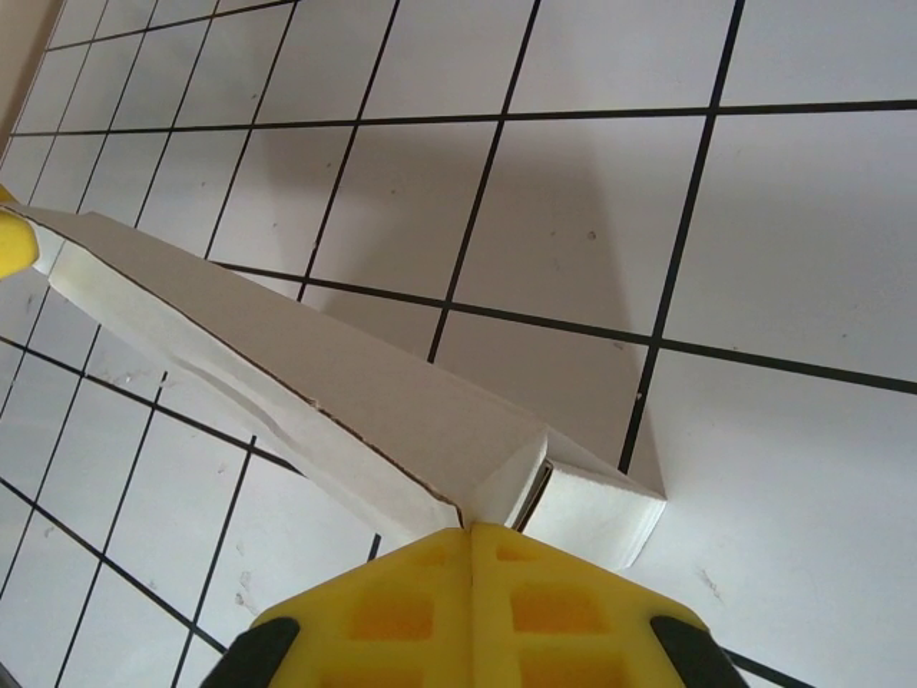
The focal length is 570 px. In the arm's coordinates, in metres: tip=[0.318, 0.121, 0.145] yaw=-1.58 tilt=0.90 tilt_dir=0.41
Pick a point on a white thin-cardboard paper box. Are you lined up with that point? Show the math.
White thin-cardboard paper box: pixel (419, 450)
Going straight down, the gripper lands at: (636, 549)
Offset right in the image ≈ -0.006 m
Offset up in the image ≈ 0.018 m
Image right, in the arm's axes = (cos(yaw), sin(yaw)) = (cos(-1.58), sin(-1.58)) = (-0.009, -1.000)
Image up, in the arm's axes = (-sin(yaw), cos(yaw)) = (1.000, -0.009)
Move = offset right · image right + offset up · image up = -0.006 · (-0.009, -1.000) + 0.018 · (1.000, -0.009) = (0.018, 0.006) m
Target = tip + move = (0.318, 0.121) + (0.018, 0.006) = (0.336, 0.127) m
Distance to move = √(0.018² + 0.006²) = 0.019 m
Lined up (within 0.02 m)? 0.019 < 0.02, so yes
